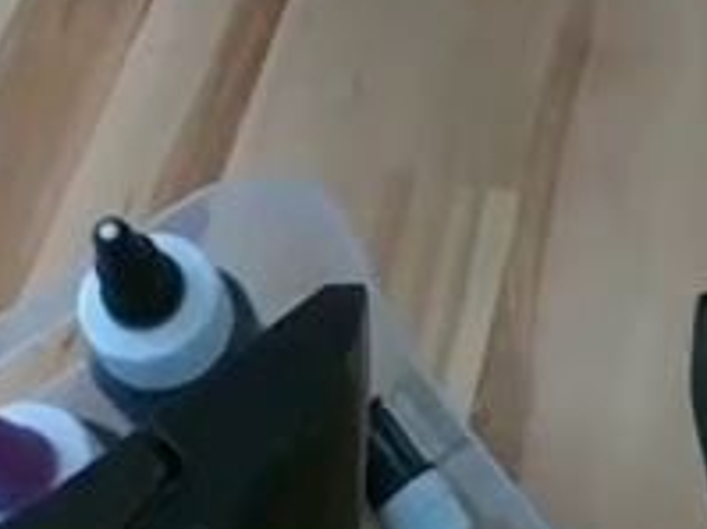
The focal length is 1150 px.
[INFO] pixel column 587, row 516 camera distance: 29.5 centimeters
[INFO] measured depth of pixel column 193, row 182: 34.8 centimeters
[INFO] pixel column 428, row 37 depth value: 36.4 centimeters
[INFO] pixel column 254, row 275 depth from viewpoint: 33.3 centimeters
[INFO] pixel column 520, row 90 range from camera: 35.3 centimeters
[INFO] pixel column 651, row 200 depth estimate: 33.2 centimeters
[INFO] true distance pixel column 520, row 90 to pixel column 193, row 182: 10.4 centimeters
